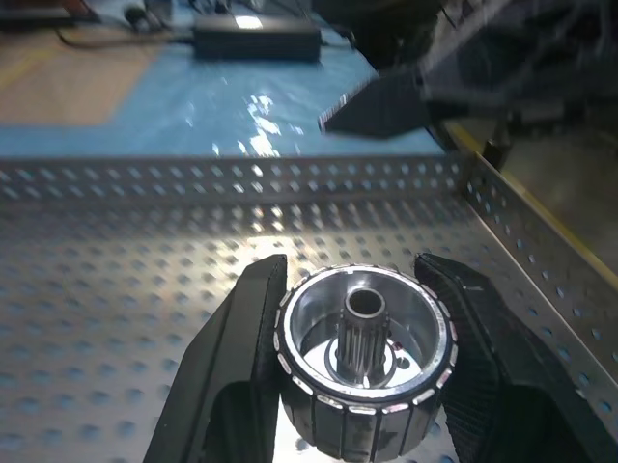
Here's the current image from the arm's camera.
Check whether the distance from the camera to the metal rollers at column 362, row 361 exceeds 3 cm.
Yes.
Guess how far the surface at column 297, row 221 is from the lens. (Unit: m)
0.264 m.
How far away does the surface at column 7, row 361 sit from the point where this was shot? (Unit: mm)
169 mm.
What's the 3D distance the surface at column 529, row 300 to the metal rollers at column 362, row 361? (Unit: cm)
19.4 cm.
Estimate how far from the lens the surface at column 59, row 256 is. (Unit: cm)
22.3 cm.
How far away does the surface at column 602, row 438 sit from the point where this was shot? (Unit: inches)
2.1 in.
